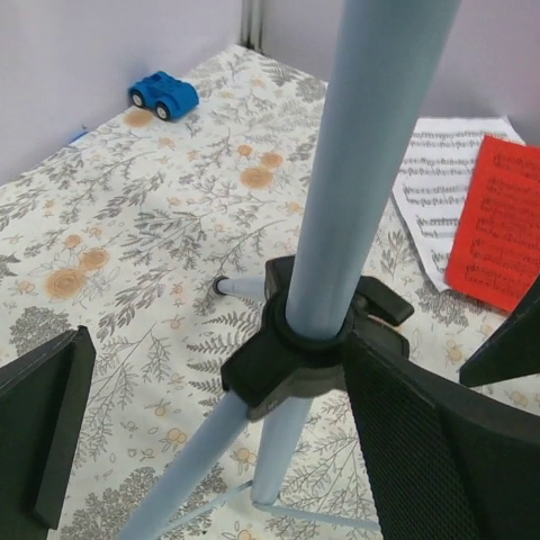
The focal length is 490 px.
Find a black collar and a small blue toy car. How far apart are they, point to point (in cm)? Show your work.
Black collar: at (305, 338), depth: about 15.2 cm
Small blue toy car: at (163, 95), depth: about 66.1 cm
Difference in the image plane: about 28.7 cm
Depth difference = 66.1 - 15.2 = 50.9 cm
Distance = sqrt(difference in the image plane^2 + depth difference^2) = sqrt(28.7^2 + 50.9^2) = 58.4 cm
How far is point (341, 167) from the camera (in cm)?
10.8
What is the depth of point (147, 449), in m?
0.40
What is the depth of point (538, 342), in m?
0.26
